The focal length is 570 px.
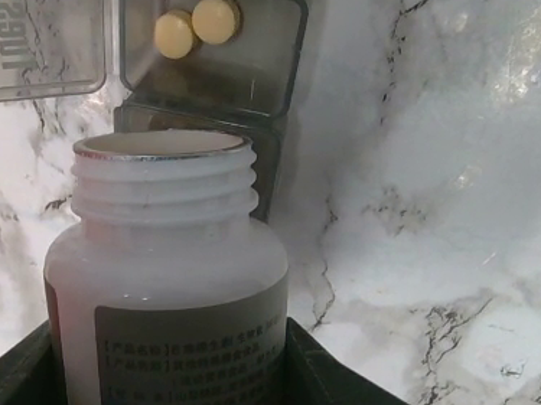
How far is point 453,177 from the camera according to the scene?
14.8 centimetres

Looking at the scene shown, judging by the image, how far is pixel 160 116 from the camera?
12.7 cm

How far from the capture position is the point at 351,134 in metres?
0.147

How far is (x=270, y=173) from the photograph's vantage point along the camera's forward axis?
0.142m

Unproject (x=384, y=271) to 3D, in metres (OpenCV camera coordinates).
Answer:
(0.033, 0.021, 0.170)

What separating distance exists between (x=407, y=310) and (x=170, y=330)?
4.03 inches

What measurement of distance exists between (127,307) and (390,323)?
0.362ft

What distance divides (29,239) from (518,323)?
0.532 ft

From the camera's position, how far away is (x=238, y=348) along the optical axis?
10.1cm

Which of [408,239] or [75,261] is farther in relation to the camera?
[408,239]

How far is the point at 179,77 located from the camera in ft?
0.417

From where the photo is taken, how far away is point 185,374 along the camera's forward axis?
0.097 m

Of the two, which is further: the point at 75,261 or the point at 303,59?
the point at 303,59

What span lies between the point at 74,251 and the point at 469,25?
0.307 feet

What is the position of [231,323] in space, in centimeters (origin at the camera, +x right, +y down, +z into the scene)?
(-0.7, 2.1, 9.8)

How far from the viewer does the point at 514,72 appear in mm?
131

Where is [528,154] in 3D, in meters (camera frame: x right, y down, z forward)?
(0.060, -0.011, 0.141)

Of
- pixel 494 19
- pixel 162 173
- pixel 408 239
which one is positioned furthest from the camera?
pixel 408 239

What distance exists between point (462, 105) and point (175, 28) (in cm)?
6.8

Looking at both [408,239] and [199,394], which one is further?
[408,239]

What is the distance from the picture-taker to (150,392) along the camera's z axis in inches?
3.81

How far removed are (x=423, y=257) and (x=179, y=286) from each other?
91mm

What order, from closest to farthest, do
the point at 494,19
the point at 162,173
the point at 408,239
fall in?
the point at 162,173 < the point at 494,19 < the point at 408,239
